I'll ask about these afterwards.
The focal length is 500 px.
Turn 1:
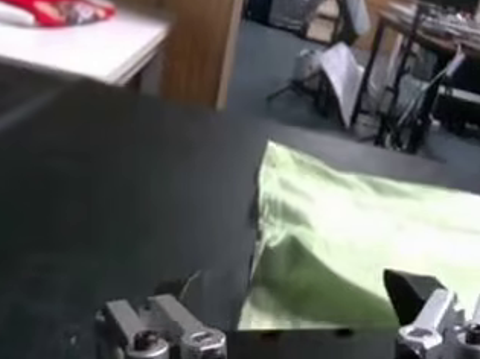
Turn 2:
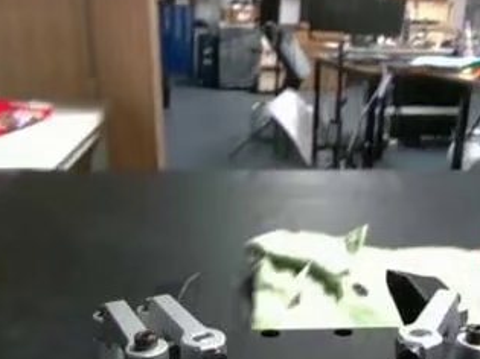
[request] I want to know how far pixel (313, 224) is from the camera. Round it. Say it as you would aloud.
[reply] two feet
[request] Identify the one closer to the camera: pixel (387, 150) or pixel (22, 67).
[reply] pixel (22, 67)
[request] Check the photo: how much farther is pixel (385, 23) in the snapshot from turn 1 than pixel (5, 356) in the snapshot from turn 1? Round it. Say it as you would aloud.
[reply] eight feet
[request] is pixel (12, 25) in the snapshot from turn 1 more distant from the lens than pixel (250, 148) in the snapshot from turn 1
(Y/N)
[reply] Y
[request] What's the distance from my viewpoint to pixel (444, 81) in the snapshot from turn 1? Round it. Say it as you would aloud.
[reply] seven feet
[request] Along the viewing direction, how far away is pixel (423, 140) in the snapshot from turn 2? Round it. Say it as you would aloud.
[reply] thirteen feet
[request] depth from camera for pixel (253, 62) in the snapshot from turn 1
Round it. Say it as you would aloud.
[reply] fourteen feet
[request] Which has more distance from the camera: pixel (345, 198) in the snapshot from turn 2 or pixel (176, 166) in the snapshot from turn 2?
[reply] pixel (176, 166) in the snapshot from turn 2
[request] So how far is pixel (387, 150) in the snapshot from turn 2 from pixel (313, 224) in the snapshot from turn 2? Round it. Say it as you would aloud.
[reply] eleven feet
